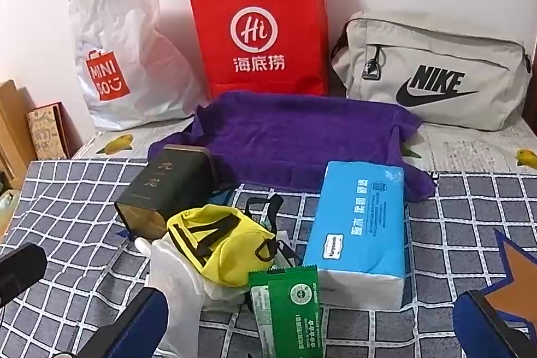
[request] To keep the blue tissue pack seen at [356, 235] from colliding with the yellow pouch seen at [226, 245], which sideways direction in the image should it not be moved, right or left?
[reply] Left
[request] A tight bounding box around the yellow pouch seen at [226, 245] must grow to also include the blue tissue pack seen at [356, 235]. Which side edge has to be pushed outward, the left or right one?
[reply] Right
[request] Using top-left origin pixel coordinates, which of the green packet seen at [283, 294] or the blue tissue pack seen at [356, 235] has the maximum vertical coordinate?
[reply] The green packet
